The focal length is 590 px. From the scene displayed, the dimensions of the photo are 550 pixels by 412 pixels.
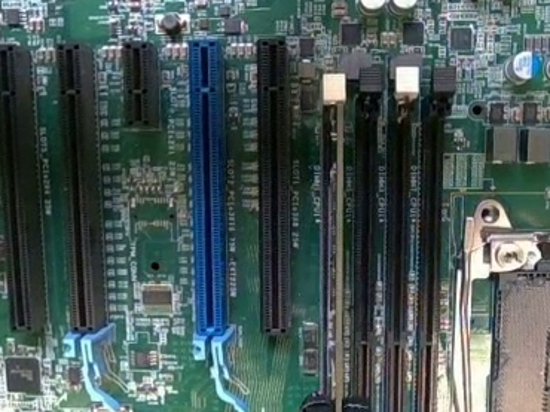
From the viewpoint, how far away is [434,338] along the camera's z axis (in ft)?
0.604

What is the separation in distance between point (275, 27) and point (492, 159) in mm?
78

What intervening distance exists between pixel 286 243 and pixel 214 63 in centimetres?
5.9

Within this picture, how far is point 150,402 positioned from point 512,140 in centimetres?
14.4

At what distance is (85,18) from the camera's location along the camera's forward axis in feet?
0.613

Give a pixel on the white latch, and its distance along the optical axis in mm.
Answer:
(333, 87), 165 mm

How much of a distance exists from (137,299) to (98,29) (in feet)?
0.285

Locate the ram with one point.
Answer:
(333, 249)

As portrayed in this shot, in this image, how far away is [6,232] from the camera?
0.186 metres

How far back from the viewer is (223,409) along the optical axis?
19.3 centimetres

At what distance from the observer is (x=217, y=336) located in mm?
180

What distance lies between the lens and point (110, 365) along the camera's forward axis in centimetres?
19.4

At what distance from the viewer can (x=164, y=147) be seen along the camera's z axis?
188mm

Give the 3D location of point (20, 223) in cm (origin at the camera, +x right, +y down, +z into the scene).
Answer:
(-8.0, 0.6, 18.5)

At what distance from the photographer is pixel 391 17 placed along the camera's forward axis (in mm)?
181

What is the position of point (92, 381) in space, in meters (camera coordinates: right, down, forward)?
(-0.056, 0.054, 0.179)
